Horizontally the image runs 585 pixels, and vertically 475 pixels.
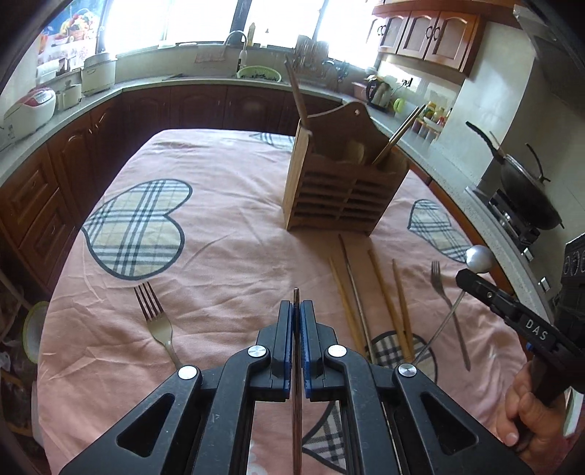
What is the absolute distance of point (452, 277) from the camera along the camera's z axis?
0.337 metres

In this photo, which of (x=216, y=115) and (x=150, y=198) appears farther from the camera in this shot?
(x=216, y=115)

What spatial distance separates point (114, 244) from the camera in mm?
221

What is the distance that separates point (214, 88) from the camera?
3.298 feet

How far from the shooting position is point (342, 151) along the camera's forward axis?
0.291 m

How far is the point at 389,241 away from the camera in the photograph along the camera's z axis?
1.182ft

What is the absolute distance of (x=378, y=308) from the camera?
0.261 m

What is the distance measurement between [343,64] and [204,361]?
75.82 inches

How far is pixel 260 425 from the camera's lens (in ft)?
0.495

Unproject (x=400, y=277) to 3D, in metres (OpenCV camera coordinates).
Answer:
(0.153, 0.039, 0.305)

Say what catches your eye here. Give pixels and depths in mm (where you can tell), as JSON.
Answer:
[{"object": "wooden utensil holder", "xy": [340, 183], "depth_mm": 271}, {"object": "pink tablecloth", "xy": [226, 227], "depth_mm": 291}, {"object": "wok", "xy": [526, 190]}, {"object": "thin dark chopstick", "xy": [296, 402], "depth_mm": 104}]

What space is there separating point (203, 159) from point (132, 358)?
376 mm

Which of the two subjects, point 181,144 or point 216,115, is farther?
point 216,115

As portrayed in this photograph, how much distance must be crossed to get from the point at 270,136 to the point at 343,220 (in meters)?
0.371

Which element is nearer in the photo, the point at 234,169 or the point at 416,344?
the point at 416,344

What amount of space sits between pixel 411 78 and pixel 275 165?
168.2 centimetres

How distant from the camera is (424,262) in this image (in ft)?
1.139

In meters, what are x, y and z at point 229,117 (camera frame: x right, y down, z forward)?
(-0.413, -0.824, 1.179)
